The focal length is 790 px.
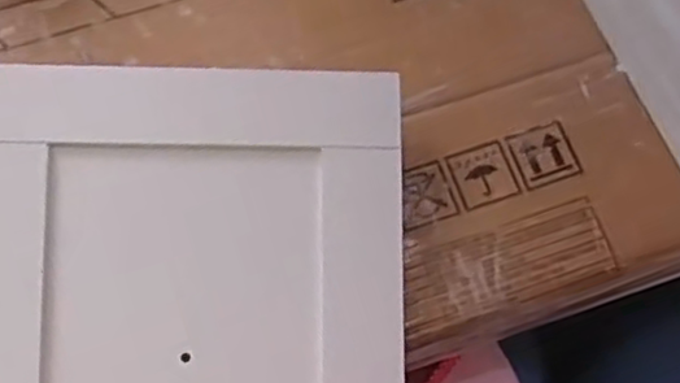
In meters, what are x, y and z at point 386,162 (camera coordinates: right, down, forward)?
(0.023, -0.013, 0.403)

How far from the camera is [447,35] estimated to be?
1.515ft

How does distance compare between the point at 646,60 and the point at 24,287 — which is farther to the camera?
the point at 646,60

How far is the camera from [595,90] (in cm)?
45.4

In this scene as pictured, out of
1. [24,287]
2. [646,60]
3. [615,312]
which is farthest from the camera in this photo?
[615,312]

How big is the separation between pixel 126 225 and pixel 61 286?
0.142 ft

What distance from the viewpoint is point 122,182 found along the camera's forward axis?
0.39 meters

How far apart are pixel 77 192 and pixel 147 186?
0.04 m

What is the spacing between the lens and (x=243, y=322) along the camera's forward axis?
0.39m

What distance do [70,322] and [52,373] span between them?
2.6 centimetres

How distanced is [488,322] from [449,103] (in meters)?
0.12

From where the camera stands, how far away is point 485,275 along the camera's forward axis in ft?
1.36

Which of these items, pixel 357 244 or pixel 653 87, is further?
pixel 653 87

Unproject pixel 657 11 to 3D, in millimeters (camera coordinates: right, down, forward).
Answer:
(160, -90, 417)

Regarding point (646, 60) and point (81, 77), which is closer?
point (81, 77)

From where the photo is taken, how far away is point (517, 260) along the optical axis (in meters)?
0.42

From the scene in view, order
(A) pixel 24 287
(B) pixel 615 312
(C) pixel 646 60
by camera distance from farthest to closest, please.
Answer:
(B) pixel 615 312 > (C) pixel 646 60 > (A) pixel 24 287

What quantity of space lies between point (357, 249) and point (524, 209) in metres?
0.10

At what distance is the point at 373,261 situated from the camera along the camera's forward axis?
1.284ft

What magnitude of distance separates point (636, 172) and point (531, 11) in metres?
0.11

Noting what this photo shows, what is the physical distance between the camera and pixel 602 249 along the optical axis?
0.42 m

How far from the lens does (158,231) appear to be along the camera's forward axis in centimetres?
39.1

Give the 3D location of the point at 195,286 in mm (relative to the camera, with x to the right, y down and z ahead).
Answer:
(-72, 48, 388)
